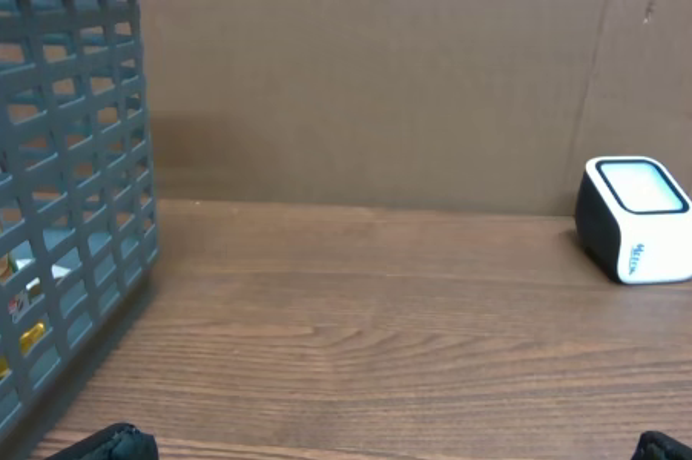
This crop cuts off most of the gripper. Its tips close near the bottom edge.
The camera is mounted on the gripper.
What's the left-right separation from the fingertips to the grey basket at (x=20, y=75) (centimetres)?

It comes to 17.5 cm left.

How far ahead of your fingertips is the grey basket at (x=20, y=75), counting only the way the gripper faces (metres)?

0.182 m or so.

